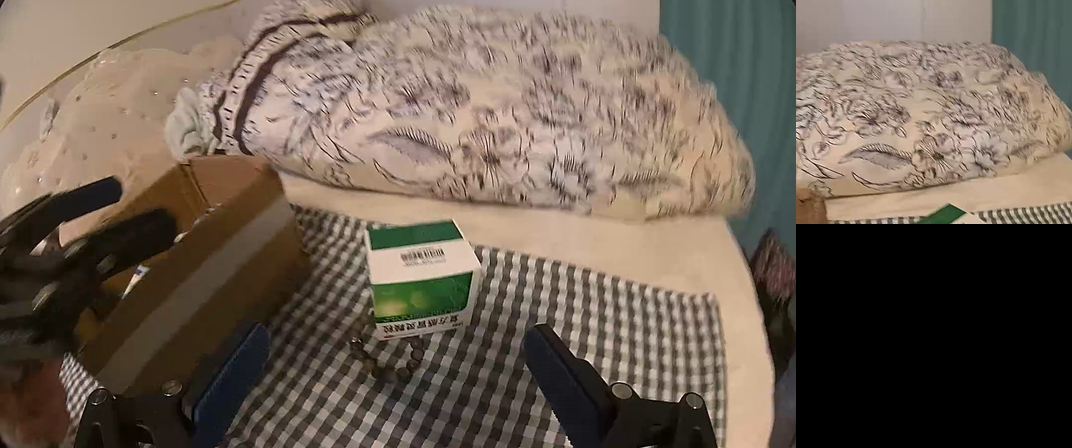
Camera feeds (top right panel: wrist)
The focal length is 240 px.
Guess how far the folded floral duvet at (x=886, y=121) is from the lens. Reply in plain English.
Estimated at 466 mm.

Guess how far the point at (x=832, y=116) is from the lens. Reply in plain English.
Estimated at 439 mm.

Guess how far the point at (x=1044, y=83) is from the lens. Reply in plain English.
Estimated at 740 mm.

